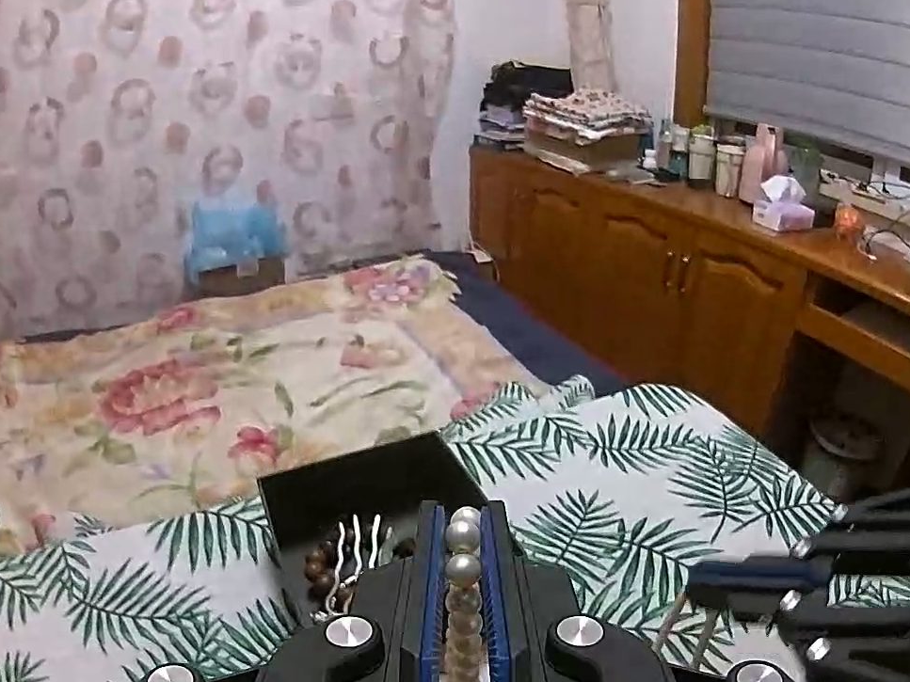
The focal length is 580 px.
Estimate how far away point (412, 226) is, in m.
2.272
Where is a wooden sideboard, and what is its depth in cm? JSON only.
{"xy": [664, 280], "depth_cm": 155.9}
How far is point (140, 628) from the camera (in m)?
0.305
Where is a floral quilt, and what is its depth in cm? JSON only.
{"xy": [623, 488], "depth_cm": 43.7}
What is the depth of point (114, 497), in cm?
78.9
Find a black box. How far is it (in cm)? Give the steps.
Pixel: (388, 480)
Edges: (278, 556), (444, 444)
Apparent size = sqrt((444 - 278)^2 + (556 - 444)^2) = 200 px
Actual size: about 13.9 cm
Depth = focal length * actual size / apparent size = 580 * 13.9 / 200 = 40.3 cm
